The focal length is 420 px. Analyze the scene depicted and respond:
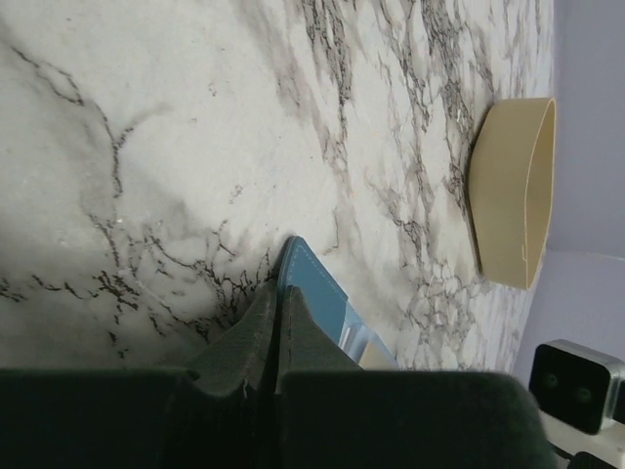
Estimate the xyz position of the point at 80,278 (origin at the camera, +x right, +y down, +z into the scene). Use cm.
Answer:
(-5.5, 1.0, 9.7)

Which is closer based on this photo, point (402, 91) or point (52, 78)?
point (52, 78)

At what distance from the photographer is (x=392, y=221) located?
233 millimetres

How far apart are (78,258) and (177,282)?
3.0 cm

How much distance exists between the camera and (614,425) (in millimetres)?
234

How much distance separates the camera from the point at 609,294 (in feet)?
2.67

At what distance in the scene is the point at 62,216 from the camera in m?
0.09

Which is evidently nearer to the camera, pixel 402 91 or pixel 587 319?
pixel 402 91

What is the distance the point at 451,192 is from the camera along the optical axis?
0.31 meters

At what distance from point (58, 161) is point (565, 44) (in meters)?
0.66

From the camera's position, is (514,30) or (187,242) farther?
(514,30)

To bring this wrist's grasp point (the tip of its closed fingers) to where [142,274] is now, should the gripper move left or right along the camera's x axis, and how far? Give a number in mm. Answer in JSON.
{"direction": "left", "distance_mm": 34}

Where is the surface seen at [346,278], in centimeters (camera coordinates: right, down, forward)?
(1.6, 2.1, 20.2)

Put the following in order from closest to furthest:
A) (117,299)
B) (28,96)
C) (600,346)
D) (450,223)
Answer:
(28,96)
(117,299)
(450,223)
(600,346)

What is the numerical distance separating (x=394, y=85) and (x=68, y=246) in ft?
0.54

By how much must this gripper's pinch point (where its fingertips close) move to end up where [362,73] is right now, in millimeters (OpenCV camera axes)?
(33, -89, 33)

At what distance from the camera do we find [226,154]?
12.7 cm

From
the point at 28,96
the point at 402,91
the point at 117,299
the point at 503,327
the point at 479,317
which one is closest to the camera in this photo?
the point at 28,96

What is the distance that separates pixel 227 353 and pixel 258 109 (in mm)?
81

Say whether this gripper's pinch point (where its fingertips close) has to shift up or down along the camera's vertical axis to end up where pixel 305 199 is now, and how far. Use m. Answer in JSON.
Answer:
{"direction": "up", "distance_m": 0.034}

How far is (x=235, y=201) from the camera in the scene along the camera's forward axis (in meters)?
0.13

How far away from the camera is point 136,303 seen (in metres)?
0.11

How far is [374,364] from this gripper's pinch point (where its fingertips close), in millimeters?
115

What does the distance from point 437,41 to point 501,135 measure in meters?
0.10

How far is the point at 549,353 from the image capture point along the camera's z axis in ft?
0.83

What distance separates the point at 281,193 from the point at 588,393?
0.689ft

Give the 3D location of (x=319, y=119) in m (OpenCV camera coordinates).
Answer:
(0.003, -0.044, 0.163)
